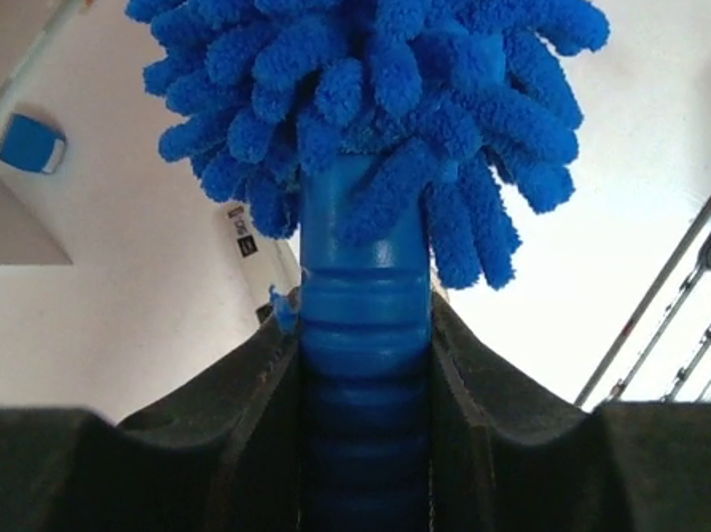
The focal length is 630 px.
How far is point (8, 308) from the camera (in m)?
0.534
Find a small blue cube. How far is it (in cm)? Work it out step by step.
Pixel: (29, 142)
Edges: (2, 134), (61, 157)
Apparent size = sqrt((61 - 2)**2 + (157 - 134)**2) = 63 px
Real size ~ 5.3 cm
Depth = focal length * real size / apparent size = 630 * 5.3 / 63 = 53.0 cm
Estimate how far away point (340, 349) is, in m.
0.109
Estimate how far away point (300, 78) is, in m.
0.100
